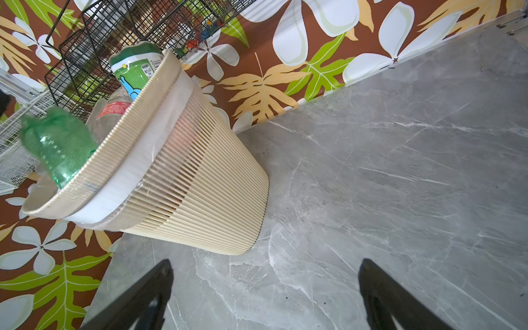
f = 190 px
Which way must you shift to be aligned with the red label: left or right?
Answer:
left
Determine the vertical component, in the gripper camera image, of the red label's offset from the gripper's pointing line. Report lengths in centimetres.
Answer:
4.3 up
Along the approach direction, how far must the gripper still advance to reach the red label in centimetres? Leave out the unit.
Answer:
17.2
